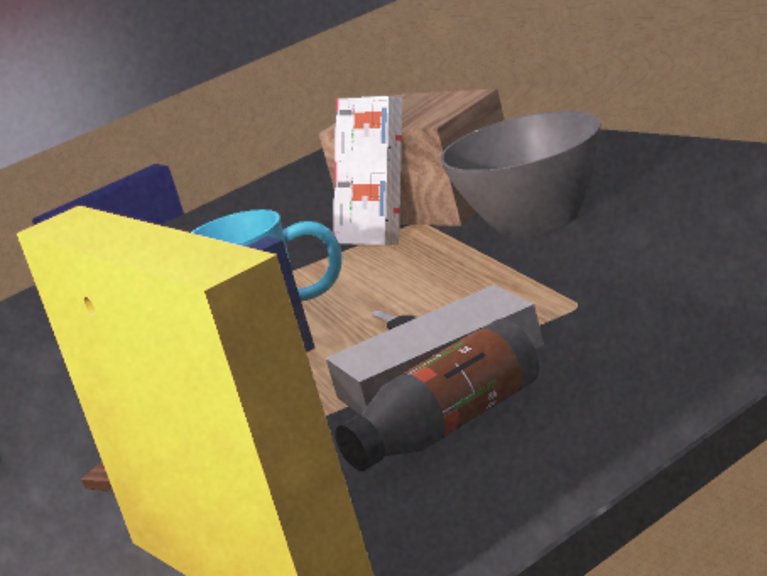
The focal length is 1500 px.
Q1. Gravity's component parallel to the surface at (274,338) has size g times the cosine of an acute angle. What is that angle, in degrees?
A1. 0 degrees.

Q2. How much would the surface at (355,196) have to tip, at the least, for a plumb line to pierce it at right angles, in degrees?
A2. 64 degrees.

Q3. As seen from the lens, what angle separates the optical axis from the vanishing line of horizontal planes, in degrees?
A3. 21 degrees.

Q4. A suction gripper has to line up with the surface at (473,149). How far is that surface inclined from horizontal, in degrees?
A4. 74 degrees.

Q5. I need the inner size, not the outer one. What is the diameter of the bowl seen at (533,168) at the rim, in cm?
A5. 12.2 centimeters.

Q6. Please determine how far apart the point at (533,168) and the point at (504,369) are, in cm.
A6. 26.1 centimeters.

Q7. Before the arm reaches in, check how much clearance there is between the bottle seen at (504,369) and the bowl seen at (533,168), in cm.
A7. 21.0 centimeters.

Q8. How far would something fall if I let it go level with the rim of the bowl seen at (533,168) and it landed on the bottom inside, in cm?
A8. 6.4 centimeters.

